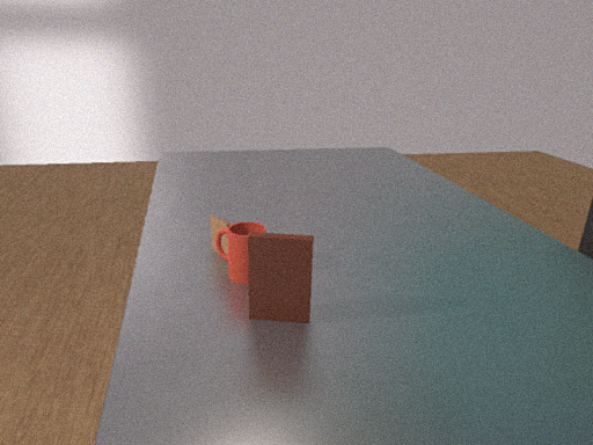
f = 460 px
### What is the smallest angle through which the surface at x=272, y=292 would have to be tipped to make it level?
90 degrees

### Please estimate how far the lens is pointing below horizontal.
22 degrees

